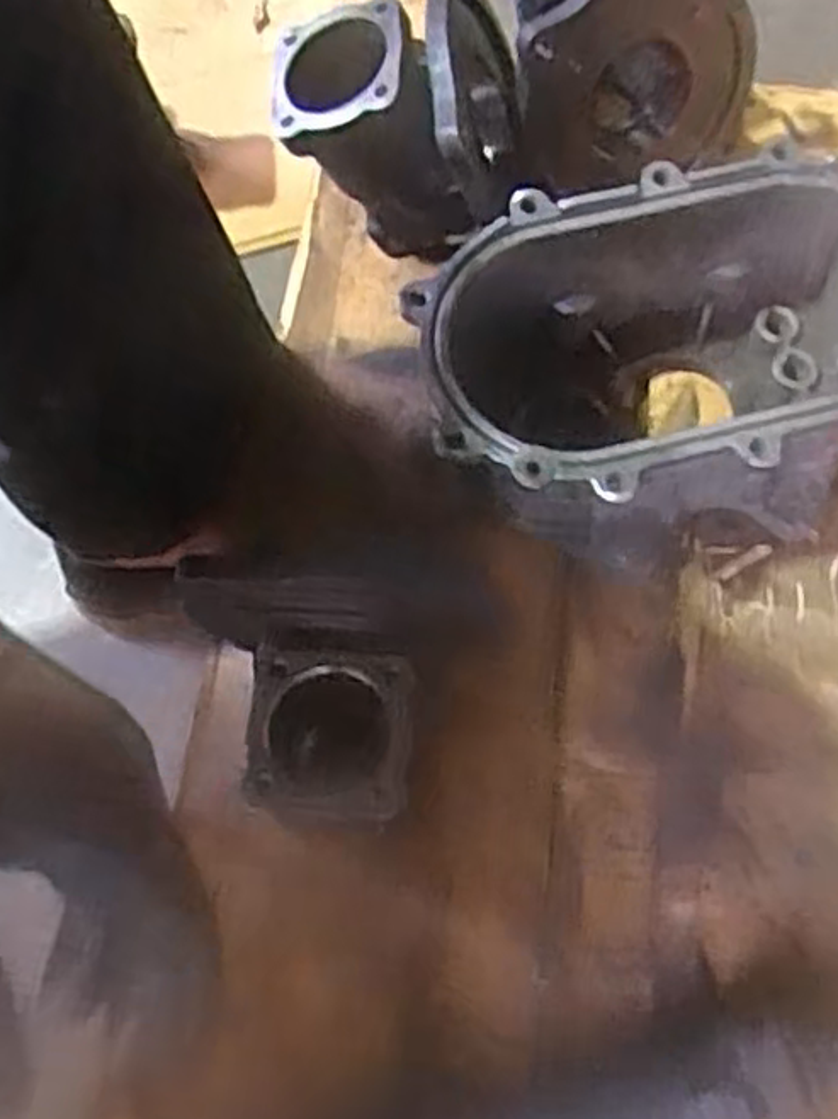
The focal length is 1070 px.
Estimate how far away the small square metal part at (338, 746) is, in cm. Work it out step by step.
Edge pixels: (327, 648), (327, 826)
Real size ≈ 7.6 cm
Size in pixels = 826 - 648 = 178 px
Distance from the camera = focal length × real size / size in pixels = 1070 × 7.6 / 178 = 45.7 cm
